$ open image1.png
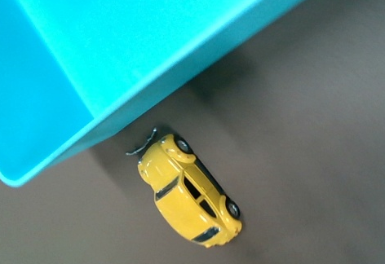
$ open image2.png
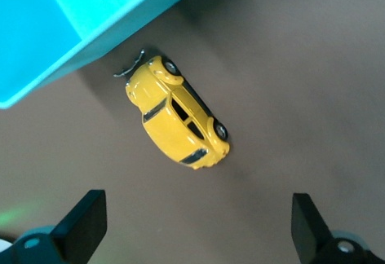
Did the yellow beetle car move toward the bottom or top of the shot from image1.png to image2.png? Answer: top
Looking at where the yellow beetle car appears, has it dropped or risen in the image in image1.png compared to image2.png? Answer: dropped
